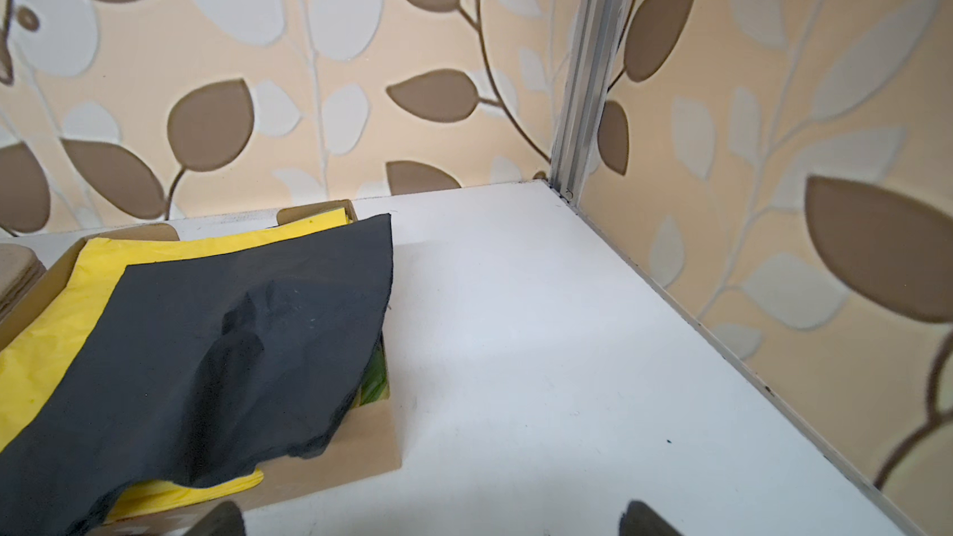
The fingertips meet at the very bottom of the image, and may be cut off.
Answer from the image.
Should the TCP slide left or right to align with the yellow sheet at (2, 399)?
Left

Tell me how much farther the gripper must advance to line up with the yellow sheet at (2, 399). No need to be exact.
4 inches

